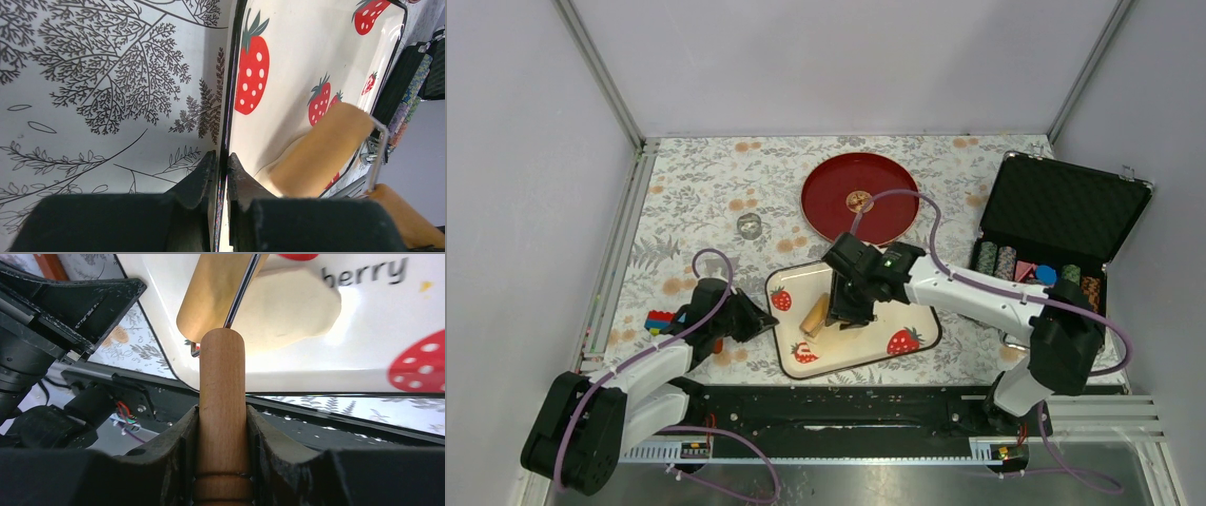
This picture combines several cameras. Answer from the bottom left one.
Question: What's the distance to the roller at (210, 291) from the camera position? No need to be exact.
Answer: The range from the camera to the roller at (210, 291) is 0.16 m.

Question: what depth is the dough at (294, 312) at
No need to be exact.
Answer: From the viewpoint of this photo, the dough at (294, 312) is 0.20 m away.

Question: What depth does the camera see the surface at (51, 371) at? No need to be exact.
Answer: The distance from the camera to the surface at (51, 371) comes out to 0.44 m.

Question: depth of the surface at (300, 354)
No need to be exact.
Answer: Seen from the camera, the surface at (300, 354) lies at a depth of 0.22 m.

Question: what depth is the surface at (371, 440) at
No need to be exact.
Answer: The distance from the camera to the surface at (371, 440) is 0.25 m.

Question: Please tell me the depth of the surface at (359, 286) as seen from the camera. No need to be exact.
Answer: The range from the camera to the surface at (359, 286) is 0.17 m.

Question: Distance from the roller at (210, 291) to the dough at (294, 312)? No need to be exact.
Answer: The straight-line distance between the dough at (294, 312) and the roller at (210, 291) is 0.08 m.

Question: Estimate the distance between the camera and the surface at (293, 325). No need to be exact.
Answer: Relative to the camera, the surface at (293, 325) sits at a depth of 0.20 m.

